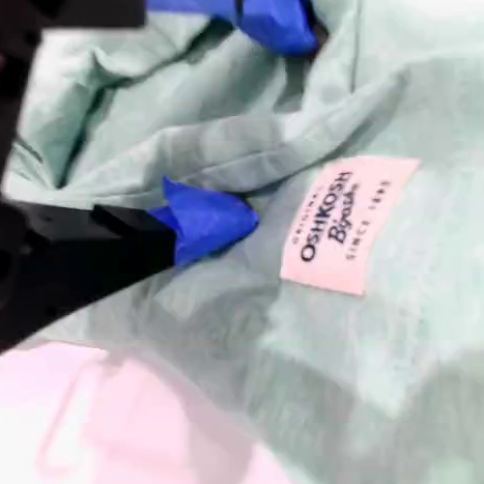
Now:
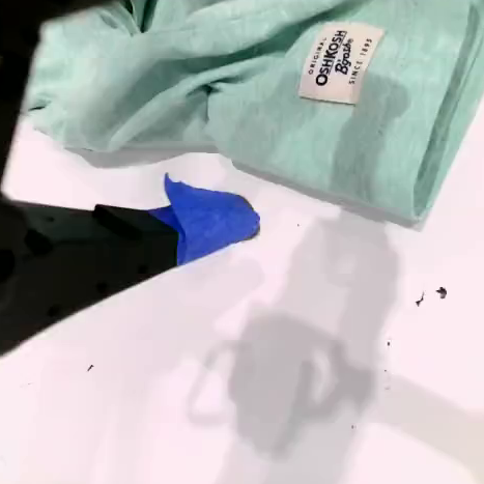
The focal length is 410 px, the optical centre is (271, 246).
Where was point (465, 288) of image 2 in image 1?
out of view
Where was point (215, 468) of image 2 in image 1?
out of view
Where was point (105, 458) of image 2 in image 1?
out of view
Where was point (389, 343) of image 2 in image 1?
out of view
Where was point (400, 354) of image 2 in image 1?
out of view
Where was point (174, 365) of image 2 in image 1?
out of view
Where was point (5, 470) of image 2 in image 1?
out of view
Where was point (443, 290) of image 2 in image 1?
out of view
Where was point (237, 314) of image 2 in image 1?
out of view
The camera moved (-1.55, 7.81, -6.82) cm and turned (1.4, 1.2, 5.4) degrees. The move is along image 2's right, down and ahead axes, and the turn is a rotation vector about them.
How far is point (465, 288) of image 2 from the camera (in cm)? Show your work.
Match in image 1: out of view, so can't triangulate
Estimated depth ≈ 11.8 cm
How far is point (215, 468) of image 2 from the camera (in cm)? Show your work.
Match in image 1: out of view, so can't triangulate
Estimated depth ≈ 15.4 cm
